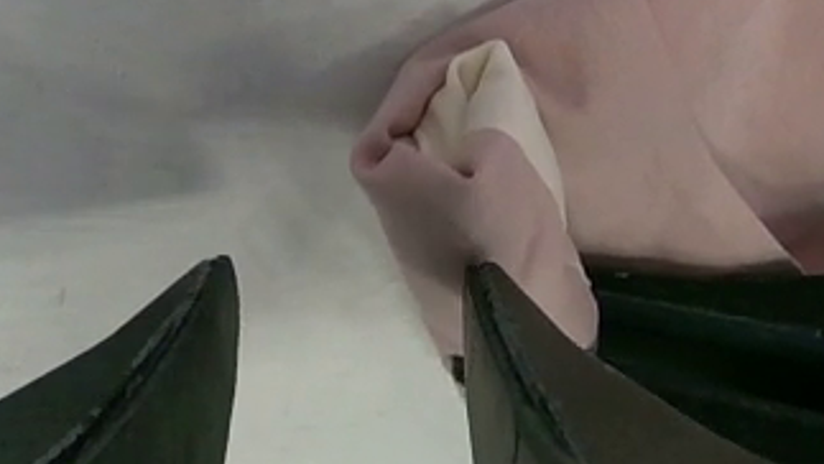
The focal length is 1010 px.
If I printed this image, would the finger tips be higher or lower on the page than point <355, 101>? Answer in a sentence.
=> In the image, the finger tips appear lower than point <355, 101>.
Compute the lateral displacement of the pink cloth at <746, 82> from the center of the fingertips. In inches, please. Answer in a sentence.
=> Taken left-right from the claw, the pink cloth at <746, 82> is located 2.9 in to the right.
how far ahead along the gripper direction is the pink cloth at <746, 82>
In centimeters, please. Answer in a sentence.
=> Only counting the approach direction, the pink cloth at <746, 82> is forward of the fingertip plane by 5.5 cm.
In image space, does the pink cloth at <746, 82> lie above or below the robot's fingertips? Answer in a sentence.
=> The pink cloth at <746, 82> appears above the robot's fingertips in the photo.
